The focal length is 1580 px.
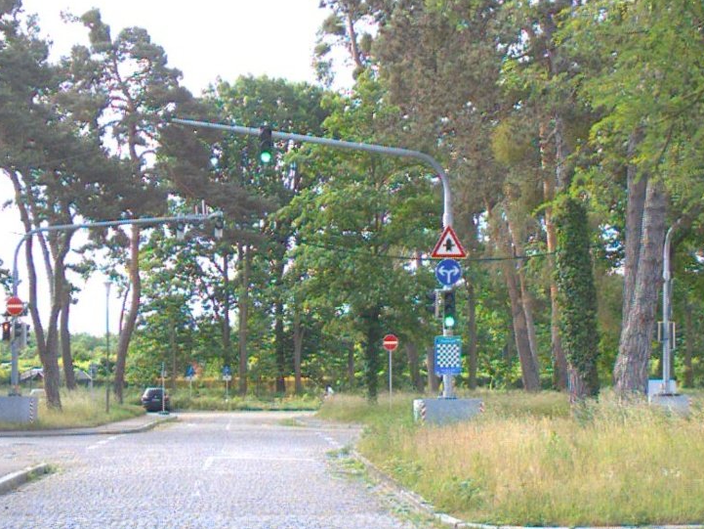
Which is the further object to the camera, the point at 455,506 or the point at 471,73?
the point at 471,73

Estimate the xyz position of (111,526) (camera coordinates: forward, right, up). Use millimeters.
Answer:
(16671, -2574, -2671)

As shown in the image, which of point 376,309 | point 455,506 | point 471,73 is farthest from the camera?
point 376,309

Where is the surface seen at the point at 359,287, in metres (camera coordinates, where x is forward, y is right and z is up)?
(66.72, 0.33, -0.94)

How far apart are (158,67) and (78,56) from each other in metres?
4.02

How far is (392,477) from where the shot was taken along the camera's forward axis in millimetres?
25906

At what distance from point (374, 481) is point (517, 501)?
868cm

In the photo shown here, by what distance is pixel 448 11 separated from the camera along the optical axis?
8374 millimetres

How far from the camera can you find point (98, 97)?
78.4 metres

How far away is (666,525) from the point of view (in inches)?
667

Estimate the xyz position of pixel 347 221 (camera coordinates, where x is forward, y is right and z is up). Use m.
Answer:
(65.65, -0.22, 1.67)

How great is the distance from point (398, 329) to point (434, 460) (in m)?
42.3

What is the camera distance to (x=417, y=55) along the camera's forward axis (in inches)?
1586

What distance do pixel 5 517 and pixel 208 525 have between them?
125 inches

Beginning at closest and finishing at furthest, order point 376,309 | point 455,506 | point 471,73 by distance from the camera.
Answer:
point 455,506
point 471,73
point 376,309

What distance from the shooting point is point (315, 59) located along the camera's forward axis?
263 ft

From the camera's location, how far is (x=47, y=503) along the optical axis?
68.9ft

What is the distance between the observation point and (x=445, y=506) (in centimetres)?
1957

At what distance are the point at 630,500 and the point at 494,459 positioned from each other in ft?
10.7

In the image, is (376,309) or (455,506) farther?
(376,309)

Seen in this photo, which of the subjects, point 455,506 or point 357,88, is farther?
point 357,88

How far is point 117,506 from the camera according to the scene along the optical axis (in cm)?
1969

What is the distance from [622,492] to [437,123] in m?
26.6
